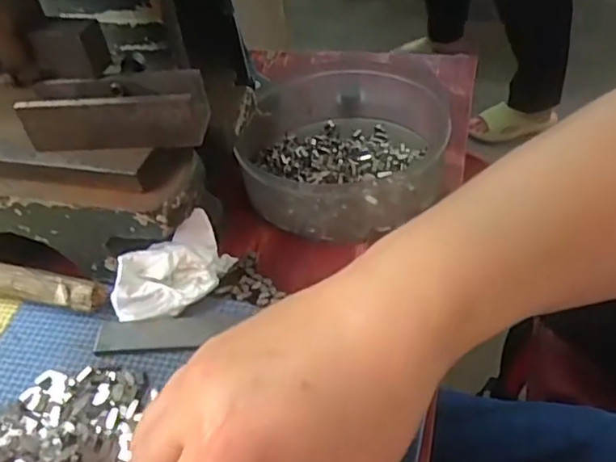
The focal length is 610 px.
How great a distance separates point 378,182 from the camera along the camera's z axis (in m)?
0.391

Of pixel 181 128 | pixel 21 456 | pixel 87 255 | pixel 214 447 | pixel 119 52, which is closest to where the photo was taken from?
pixel 214 447

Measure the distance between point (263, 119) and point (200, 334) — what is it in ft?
0.625

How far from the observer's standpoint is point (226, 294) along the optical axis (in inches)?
13.50

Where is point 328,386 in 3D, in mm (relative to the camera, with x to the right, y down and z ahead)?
(6, 49, 191)

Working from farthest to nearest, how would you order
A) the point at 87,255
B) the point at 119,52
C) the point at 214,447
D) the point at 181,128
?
the point at 119,52
the point at 87,255
the point at 181,128
the point at 214,447

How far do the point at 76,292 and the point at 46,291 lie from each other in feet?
0.069

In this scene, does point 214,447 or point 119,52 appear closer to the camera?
point 214,447

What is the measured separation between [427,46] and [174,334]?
69.37 inches

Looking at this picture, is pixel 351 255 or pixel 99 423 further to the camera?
pixel 351 255

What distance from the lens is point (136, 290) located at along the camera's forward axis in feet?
1.061

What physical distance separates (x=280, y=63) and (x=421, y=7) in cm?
204.0

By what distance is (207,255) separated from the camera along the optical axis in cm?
32.8

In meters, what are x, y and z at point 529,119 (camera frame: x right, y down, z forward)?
(0.589, -0.295, 1.619)

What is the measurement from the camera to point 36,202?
1.046 feet

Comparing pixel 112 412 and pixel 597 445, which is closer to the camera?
pixel 112 412

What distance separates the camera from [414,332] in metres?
0.204

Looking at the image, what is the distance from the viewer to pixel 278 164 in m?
0.424

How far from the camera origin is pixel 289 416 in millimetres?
186

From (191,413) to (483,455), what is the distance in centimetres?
23.5

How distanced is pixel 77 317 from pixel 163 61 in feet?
0.561

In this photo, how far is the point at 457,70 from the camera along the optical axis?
502 mm

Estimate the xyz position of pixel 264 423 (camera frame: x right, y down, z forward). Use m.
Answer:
(-0.013, 0.058, 0.184)
